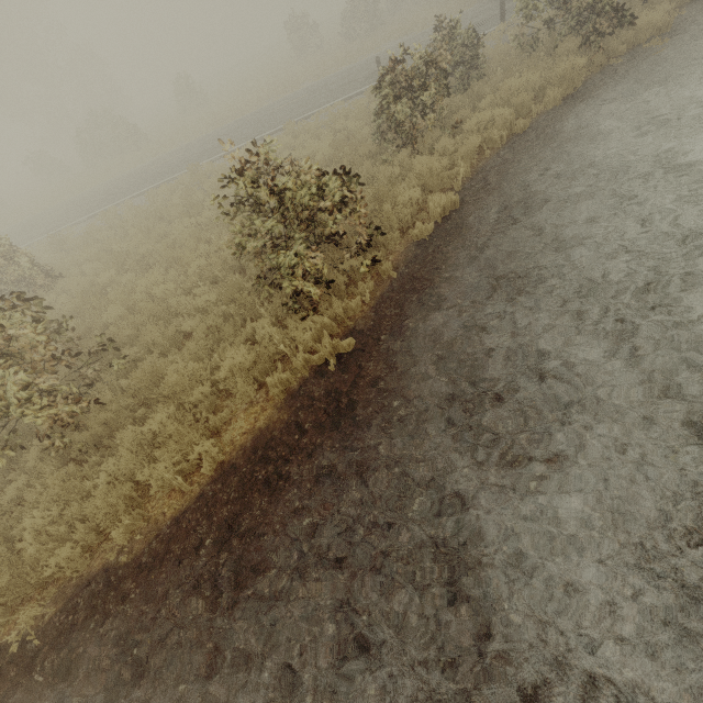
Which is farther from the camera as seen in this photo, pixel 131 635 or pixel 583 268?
pixel 583 268

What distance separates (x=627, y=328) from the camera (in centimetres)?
424

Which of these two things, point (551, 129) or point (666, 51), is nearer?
point (551, 129)

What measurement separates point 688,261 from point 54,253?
1975cm

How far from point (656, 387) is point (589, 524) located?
1698 mm

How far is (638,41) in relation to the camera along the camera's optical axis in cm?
947

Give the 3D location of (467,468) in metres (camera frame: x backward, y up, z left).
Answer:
(-3.77, -1.25, -1.24)

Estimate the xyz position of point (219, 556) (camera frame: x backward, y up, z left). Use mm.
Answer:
(-4012, -2338, 1511)

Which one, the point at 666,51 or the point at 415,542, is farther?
the point at 666,51

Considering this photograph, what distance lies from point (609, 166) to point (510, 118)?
3.45 metres

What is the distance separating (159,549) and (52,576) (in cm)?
146

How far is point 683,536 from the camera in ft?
9.49

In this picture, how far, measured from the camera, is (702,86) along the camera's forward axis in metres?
7.19

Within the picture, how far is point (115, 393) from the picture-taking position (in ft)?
20.7

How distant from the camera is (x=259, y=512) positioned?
4.20 m

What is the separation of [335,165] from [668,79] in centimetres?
804

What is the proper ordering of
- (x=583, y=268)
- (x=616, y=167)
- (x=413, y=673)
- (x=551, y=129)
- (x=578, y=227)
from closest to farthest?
(x=413, y=673)
(x=583, y=268)
(x=578, y=227)
(x=616, y=167)
(x=551, y=129)

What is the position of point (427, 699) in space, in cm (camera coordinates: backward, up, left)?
(-275, -272, -60)

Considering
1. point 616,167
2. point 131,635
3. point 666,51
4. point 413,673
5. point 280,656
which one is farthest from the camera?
point 666,51

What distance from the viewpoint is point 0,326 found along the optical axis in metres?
5.30

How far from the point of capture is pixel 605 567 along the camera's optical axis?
292 cm

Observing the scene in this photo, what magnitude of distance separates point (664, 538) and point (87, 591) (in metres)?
6.11
